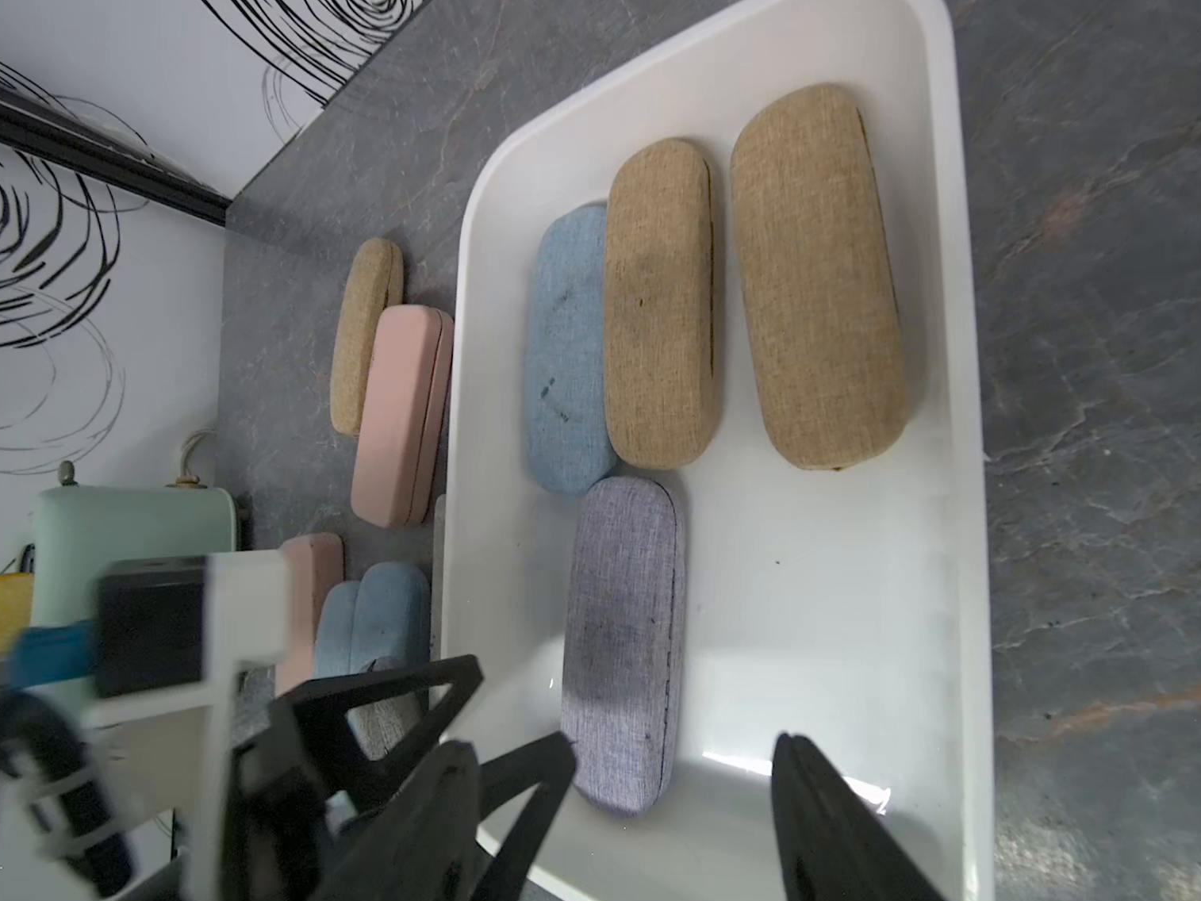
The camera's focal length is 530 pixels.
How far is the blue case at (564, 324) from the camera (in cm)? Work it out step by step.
Physical size ≈ 15.4 cm
Edge pixels: (560, 218), (572, 494)
Size in pixels = √((572 − 560)² + (494 − 218)²) = 276 px
Distance from the camera = focal length × physical size / size in pixels = 530 × 15.4 / 276 = 29.6 cm
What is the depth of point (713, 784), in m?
0.26
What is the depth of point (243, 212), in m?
0.70
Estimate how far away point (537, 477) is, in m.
0.31
